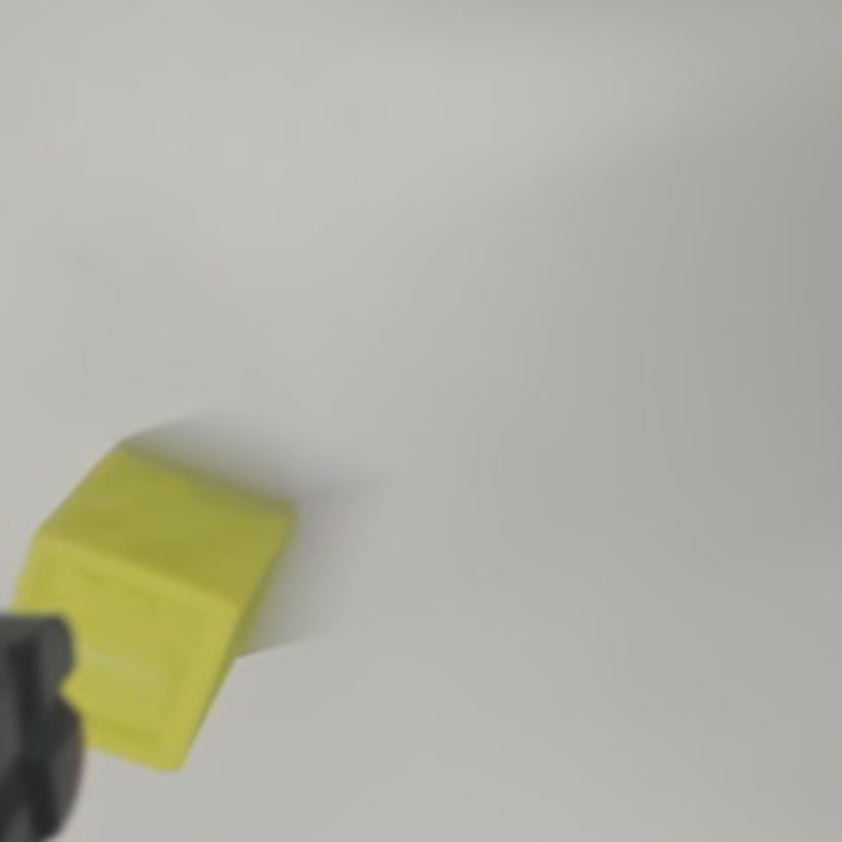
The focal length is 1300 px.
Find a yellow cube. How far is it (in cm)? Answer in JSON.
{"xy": [153, 559], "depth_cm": 34.0}
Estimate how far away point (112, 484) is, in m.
0.362
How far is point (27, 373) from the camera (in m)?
0.373
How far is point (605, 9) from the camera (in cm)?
33.9
